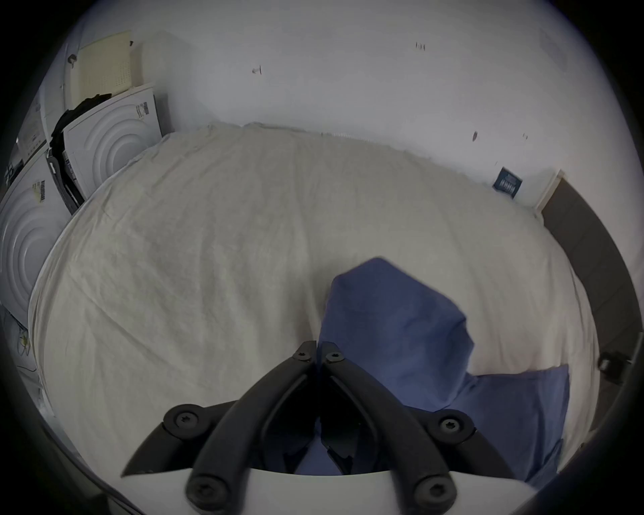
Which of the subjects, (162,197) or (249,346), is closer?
(249,346)

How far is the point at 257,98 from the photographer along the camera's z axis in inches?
24.72

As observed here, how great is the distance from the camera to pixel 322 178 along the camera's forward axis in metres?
0.371

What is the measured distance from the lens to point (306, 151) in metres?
0.462

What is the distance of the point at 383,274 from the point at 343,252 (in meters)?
0.061

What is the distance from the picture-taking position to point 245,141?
49.6cm

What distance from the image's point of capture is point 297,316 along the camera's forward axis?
0.630 feet

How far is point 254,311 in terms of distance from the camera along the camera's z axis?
0.189 m

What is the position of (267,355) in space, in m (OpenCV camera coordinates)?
(-0.053, 0.094, 0.164)

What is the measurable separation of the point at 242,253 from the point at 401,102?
2.643ft

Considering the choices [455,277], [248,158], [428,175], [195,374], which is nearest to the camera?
[195,374]

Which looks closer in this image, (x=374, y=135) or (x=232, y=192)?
(x=232, y=192)

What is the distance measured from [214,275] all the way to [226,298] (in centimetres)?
3.8

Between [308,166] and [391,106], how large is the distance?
0.534 metres

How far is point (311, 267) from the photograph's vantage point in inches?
9.12

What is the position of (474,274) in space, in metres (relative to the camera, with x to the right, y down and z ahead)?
(0.259, 0.027, 0.260)

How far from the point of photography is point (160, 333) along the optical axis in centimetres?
15.5

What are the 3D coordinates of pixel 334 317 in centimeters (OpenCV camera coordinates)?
(1.2, 5.8, 18.4)

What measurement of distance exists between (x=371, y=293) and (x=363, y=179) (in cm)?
28.7

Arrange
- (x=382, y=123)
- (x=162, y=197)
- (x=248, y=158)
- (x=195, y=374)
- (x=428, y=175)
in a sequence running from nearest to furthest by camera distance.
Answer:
(x=195, y=374), (x=162, y=197), (x=248, y=158), (x=428, y=175), (x=382, y=123)

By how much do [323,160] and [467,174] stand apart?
74.4 centimetres

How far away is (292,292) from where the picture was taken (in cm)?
20.7

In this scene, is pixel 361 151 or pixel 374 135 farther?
pixel 374 135
